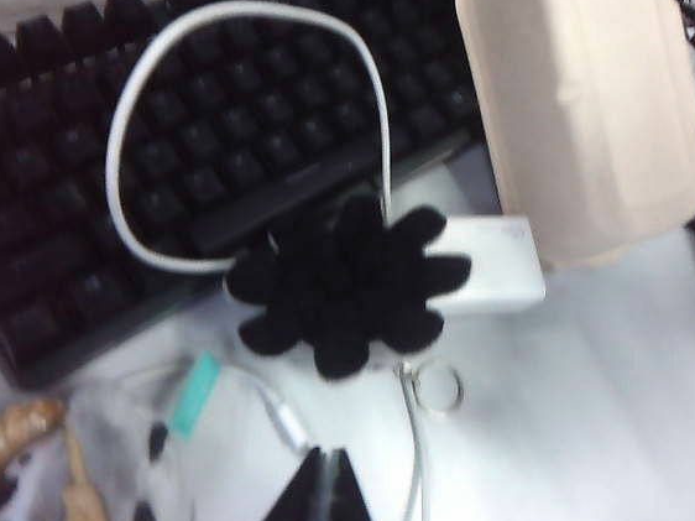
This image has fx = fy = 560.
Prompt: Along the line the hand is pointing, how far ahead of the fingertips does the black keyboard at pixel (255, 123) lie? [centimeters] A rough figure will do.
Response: approximately 18 centimeters

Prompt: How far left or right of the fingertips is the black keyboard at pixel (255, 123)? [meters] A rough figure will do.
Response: 0.05 meters to the left

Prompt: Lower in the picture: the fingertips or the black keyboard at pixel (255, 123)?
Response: the fingertips

